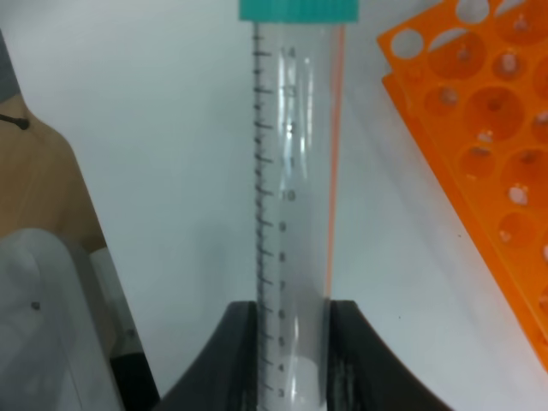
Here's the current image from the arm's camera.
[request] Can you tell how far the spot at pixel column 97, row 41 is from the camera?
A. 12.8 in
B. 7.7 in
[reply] A. 12.8 in
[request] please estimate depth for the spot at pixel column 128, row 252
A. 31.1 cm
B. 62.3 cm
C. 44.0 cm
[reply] A. 31.1 cm
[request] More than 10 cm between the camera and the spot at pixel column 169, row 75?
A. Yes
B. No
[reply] A. Yes
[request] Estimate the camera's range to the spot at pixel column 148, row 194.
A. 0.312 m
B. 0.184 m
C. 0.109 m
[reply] A. 0.312 m
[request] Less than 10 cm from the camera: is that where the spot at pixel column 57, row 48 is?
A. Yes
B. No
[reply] B. No
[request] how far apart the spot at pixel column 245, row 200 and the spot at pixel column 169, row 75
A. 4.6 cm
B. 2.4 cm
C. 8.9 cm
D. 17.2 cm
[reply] C. 8.9 cm
